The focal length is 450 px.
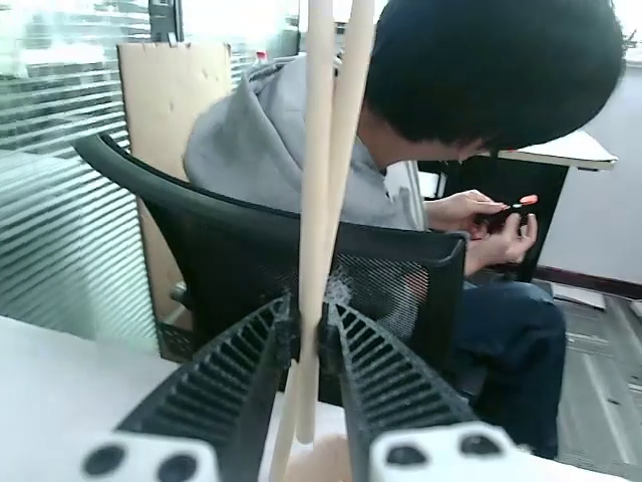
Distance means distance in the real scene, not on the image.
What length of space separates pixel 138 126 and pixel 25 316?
0.42 m

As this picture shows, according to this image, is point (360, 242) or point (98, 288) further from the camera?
point (98, 288)

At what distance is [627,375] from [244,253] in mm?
1574

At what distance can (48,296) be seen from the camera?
2.954 feet

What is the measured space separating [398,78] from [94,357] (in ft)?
1.26

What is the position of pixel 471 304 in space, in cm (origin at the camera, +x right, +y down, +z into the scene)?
(20.0, 8.9, 63.3)

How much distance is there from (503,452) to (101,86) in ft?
3.33

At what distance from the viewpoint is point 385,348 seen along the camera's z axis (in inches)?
4.16

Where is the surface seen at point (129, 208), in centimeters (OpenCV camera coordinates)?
(-47.0, -7.8, 107.0)

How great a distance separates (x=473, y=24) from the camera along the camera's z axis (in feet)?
1.08

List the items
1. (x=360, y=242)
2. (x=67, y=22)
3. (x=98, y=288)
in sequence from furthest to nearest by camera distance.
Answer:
(x=98, y=288)
(x=67, y=22)
(x=360, y=242)

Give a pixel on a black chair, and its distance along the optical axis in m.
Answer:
(246, 249), 0.475 m

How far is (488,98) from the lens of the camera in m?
0.36

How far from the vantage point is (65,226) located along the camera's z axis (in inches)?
35.58

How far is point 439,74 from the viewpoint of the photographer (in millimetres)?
354

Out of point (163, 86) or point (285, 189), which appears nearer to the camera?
point (285, 189)

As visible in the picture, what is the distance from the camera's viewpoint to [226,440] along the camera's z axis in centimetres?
8.3

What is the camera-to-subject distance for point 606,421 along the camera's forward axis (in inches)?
52.72
